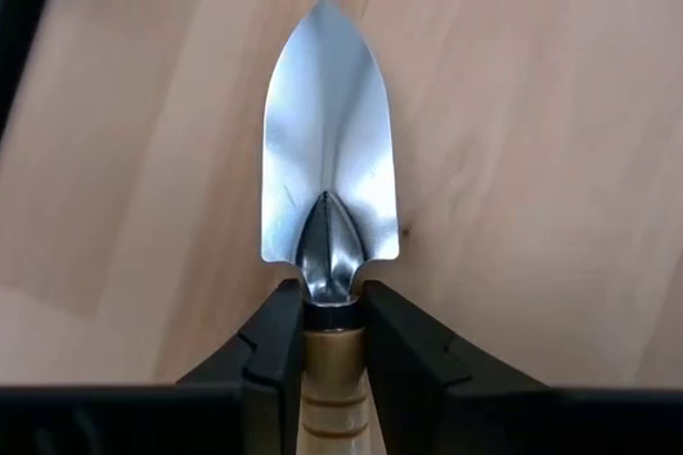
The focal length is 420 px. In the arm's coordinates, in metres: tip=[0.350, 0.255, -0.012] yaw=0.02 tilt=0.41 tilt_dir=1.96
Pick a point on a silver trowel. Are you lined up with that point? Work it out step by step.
Silver trowel: at (328, 147)
Going straight down, the gripper lands at: (337, 301)
Error right in the image ≈ -0.001 m
Error up in the image ≈ 0.039 m
Image right, in the arm's axes = (cos(yaw), sin(yaw)) = (cos(0.02), sin(0.02)) = (1.000, 0.020)
Image up, in the arm's axes = (-sin(yaw), cos(yaw)) = (-0.020, 1.000)
Move = error right * image right + error up * image up = -0.001 * (1.000, 0.020) + 0.039 * (-0.020, 1.000) = (-0.002, 0.039) m
New position = tip + move = (0.350, 0.255) + (-0.002, 0.039) = (0.348, 0.294) m
Length of the move = sqrt((-0.002)^2 + 0.039^2) = 0.039 m
Lined up (within 0.02 m)? 0.039 >= 0.02, so no
